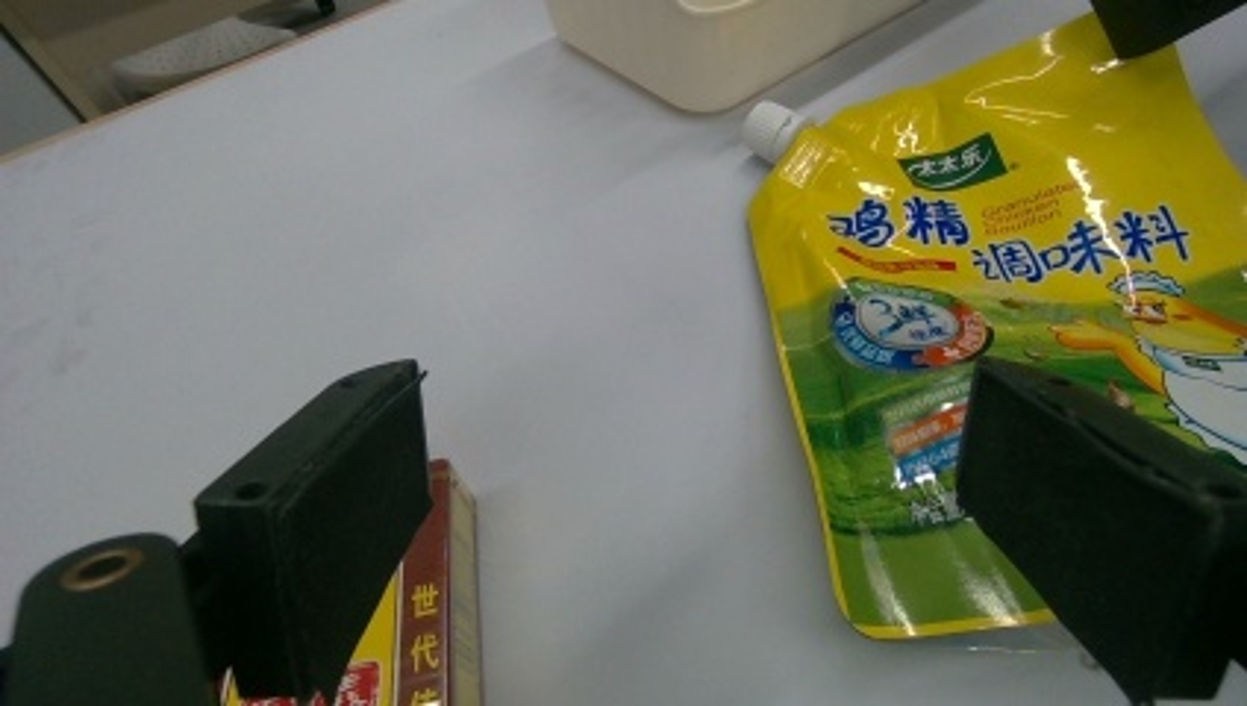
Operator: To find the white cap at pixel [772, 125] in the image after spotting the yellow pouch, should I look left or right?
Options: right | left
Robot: left
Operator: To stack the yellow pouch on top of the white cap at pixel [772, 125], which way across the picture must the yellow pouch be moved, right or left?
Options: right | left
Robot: left
